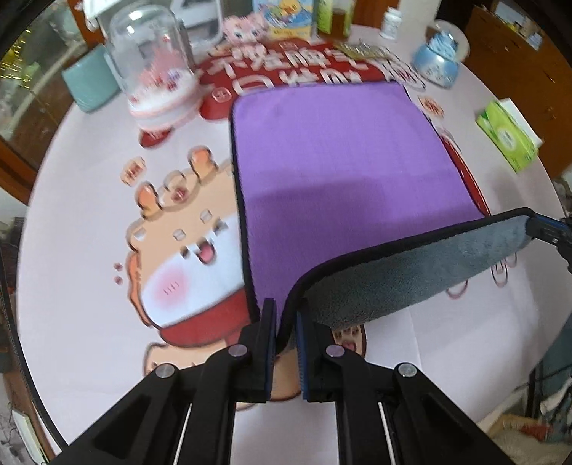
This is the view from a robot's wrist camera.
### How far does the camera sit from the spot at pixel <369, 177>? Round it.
9 inches

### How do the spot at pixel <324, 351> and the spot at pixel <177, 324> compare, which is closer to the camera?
the spot at pixel <324, 351>

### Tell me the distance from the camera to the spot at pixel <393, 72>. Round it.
14 inches

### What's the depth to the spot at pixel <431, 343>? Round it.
7 inches

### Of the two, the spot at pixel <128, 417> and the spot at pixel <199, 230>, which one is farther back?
the spot at pixel <199, 230>

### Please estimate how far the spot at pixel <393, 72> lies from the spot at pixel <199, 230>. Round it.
18 inches

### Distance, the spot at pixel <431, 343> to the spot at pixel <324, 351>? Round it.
7 inches

